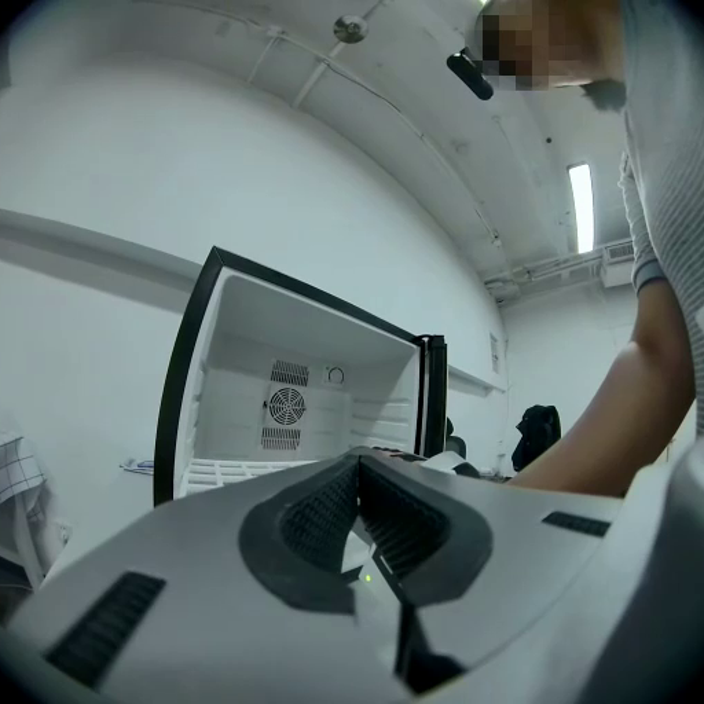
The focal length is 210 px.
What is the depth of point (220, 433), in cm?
35.0
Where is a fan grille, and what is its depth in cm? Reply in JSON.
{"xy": [288, 404], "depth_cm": 44.7}
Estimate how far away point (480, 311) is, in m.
2.52
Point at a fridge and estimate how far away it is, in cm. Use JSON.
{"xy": [285, 374], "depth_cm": 45.6}
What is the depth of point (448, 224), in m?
2.13
